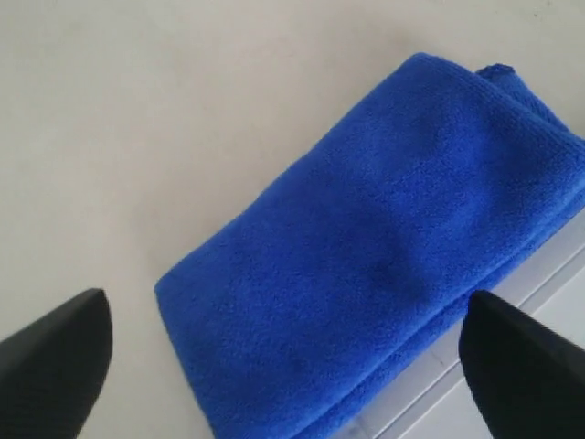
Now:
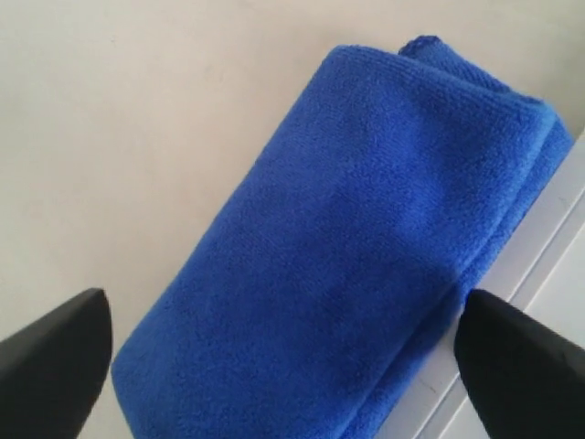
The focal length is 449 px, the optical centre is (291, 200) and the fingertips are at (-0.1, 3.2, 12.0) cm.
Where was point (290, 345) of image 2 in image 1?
[333, 300]
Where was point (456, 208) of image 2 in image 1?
[500, 218]
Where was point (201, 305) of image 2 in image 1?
[257, 251]
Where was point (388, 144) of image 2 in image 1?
[454, 151]
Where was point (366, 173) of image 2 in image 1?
[428, 171]
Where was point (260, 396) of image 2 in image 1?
[299, 336]
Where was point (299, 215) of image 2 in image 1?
[361, 193]
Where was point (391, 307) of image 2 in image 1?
[428, 287]
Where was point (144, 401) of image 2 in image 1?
[190, 321]
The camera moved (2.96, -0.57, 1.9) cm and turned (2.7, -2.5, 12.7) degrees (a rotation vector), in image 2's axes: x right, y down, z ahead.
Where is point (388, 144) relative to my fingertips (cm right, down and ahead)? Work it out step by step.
Same point in image 1: (454, 151)
Lens distortion: small
Without the rotation = (454, 151) rotated by (-2.7, 2.5, -12.7) degrees = (463, 134)
Parallax in x = 463 - 388 = 75 px
Pixels from centre = 463 - 291 = 172 px
Depth = (focal length · move right - pixels from centre · move ahead) / parallax = (449 · 2.96 - 172 · 1.9) / 75 = (1329.04 - 326.8) / 75 = 1002.24 / 75 = 13.4 cm
Right of the camera = (x - centre x) · depth / focal length = (388 - 291) · 13.4 / 449 = 2.9 cm
Down from the camera = (y - centre y) · depth / focal length = (144 - 200) · 13.4 / 449 = -1.7 cm
Offset = (right, down, depth) - fingertips = (2.9, -1.7, 13.4) - (-0.1, 3.2, 12.0) = (3.0, -4.9, 1.4) cm
Between the fingers? no
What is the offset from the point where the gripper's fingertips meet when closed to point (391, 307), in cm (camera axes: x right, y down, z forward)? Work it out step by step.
Same point in image 1: (428, 287)
Lens distortion: small
Without the rotation = (428, 287) rotated by (-2.7, 2.5, -12.7) degrees = (470, 275)
Parallax in x = 470 - 391 = 79 px
Pixels from centre = 470 - 291 = 179 px
Depth = (focal length · move right - pixels from centre · move ahead) / parallax = (449 · 2.96 - 179 · 1.9) / 79 = (1329.04 - 340.1) / 79 = 988.94 / 79 = 12.5 cm
Right of the camera = (x - centre x) · depth / focal length = (391 - 291) · 12.5 / 449 = 2.8 cm
Down from the camera = (y - centre y) · depth / focal length = (307 - 200) · 12.5 / 449 = 3.0 cm
Offset = (right, down, depth) - fingertips = (2.8, 3.0, 12.5) - (-0.1, 3.2, 12.0) = (2.9, -0.2, 0.5) cm
Between the fingers? maybe
